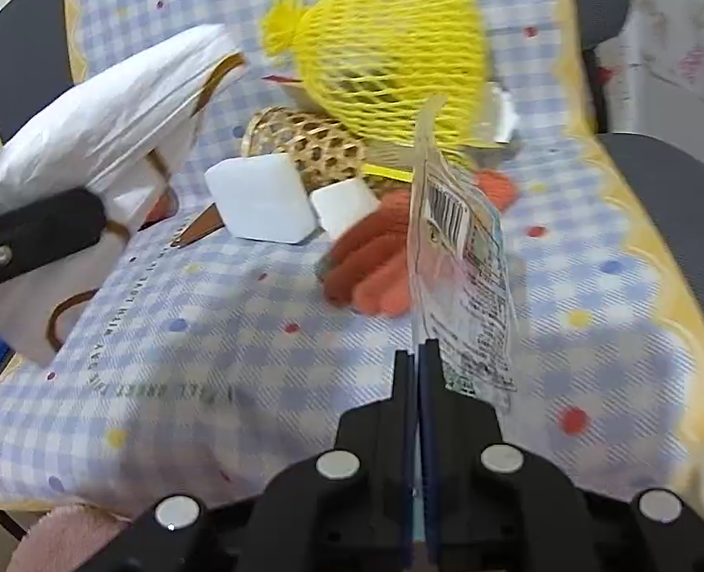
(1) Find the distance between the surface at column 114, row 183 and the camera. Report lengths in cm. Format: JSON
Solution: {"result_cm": 13.8}
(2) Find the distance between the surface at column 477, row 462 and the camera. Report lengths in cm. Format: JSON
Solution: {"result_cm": 7.9}
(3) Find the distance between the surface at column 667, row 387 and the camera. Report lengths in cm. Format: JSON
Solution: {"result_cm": 22.8}
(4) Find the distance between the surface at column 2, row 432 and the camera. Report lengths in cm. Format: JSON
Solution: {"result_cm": 33.9}
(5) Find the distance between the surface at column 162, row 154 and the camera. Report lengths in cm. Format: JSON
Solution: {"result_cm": 14.5}
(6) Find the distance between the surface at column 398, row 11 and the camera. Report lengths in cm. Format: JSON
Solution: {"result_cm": 33.0}
